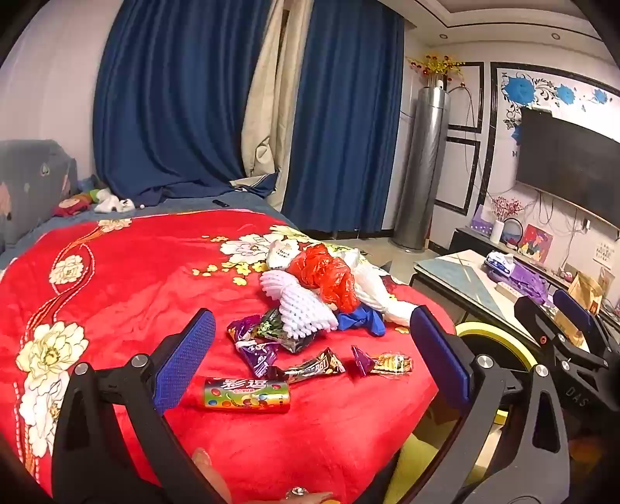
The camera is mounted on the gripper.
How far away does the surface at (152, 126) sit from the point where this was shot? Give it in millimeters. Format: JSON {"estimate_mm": 1166}
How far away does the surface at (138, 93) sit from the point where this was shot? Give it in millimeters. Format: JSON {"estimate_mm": 1009}
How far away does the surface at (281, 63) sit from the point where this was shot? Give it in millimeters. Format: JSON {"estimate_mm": 1415}
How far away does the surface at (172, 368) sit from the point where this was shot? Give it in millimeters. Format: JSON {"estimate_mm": 66}
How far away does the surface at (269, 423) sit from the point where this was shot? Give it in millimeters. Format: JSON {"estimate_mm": 162}
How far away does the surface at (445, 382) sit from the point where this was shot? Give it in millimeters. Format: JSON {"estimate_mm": 68}
